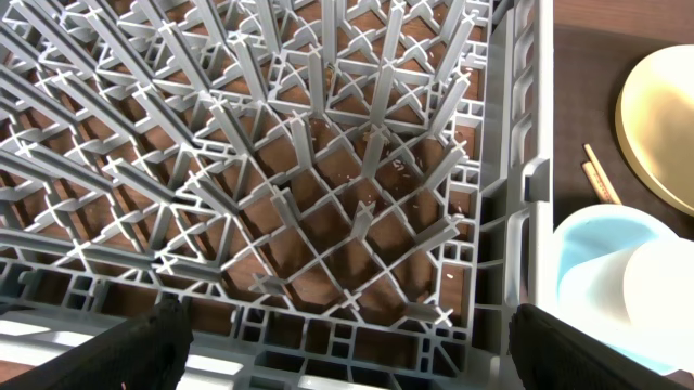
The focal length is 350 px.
> lateral offset of the blue bowl at (590, 234) from the gripper fingers in centimetres?
19.3 cm to the right
> Determine the left-right offset of the small white cup at (662, 310) from the fingertips. Report lengths in centimetres.
18.1 cm to the right
> How far in front of the tool tip does the small white cup at (662, 310) sit along the approach axis, ignoring sideways offset in centimetres?
~8.1 cm
> How much approach distance remains between the fingertips and the blue bowl at (590, 234) in centimetres?
~16.7 cm
